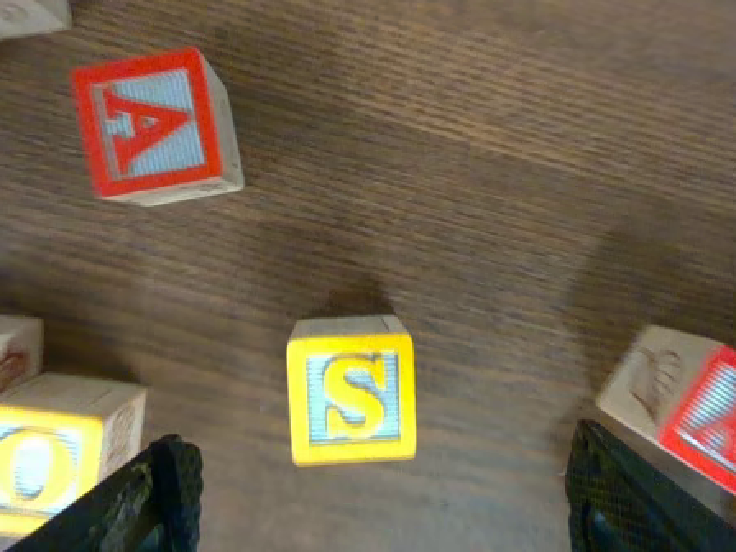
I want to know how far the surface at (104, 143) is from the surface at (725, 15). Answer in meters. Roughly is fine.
Best guess: 0.18m.
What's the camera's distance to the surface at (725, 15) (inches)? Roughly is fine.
It's 6in away.
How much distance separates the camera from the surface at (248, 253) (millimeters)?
The camera is 156mm from the surface at (248, 253).
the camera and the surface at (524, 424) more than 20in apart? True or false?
False.
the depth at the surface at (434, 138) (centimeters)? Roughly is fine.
Roughly 16cm.
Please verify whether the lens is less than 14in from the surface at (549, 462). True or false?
True.
